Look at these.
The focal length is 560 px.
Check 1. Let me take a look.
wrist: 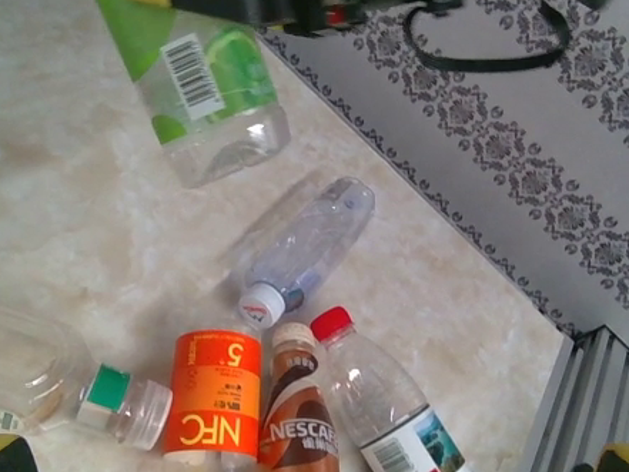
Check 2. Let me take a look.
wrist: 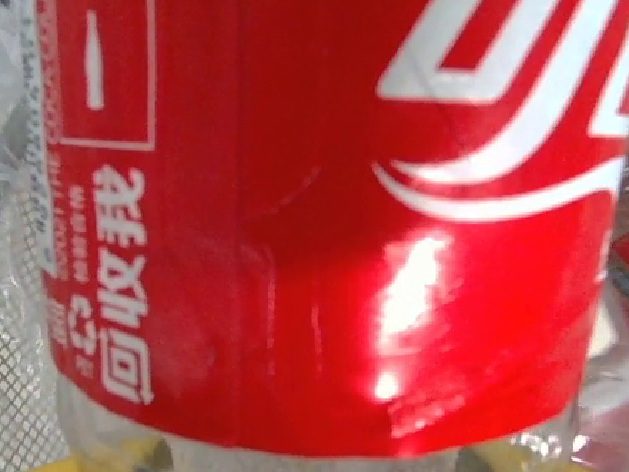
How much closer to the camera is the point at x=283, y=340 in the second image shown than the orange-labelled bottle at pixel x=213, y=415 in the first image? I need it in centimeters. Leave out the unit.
27.2
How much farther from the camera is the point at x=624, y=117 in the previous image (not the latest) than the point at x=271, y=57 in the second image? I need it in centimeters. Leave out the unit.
52.6
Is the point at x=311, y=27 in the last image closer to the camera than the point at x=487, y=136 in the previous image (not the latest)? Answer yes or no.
Yes
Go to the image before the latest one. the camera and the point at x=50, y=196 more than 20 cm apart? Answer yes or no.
Yes
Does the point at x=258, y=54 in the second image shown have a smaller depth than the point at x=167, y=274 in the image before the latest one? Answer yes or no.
Yes
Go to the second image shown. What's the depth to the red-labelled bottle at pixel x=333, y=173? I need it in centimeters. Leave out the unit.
5.5
